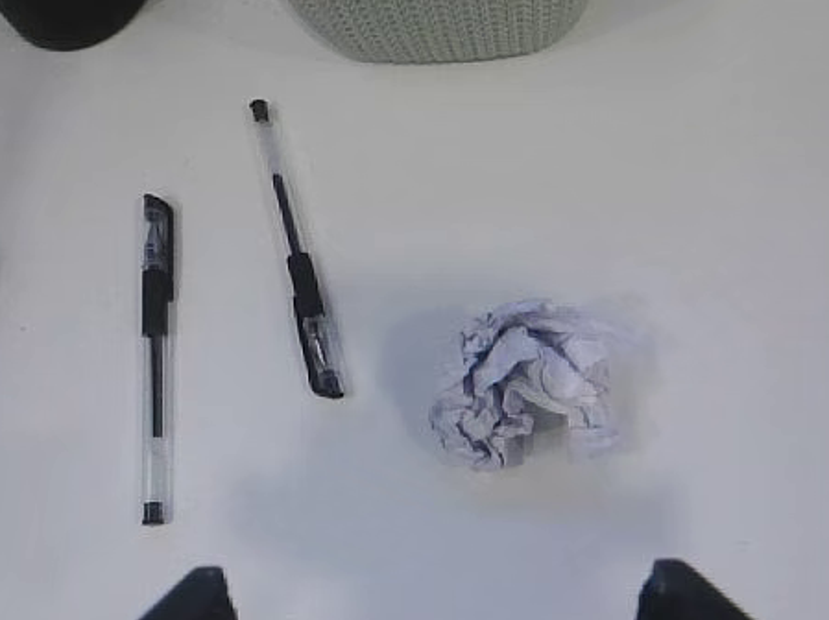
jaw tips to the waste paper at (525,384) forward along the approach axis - 0.195 m
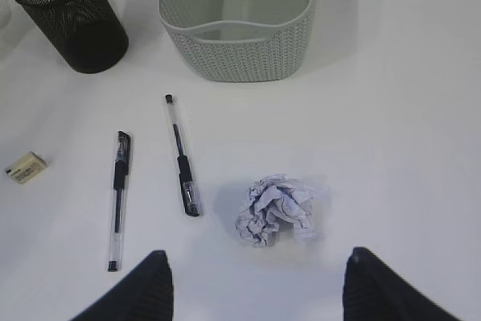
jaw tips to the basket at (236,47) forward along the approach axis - 0.289 m
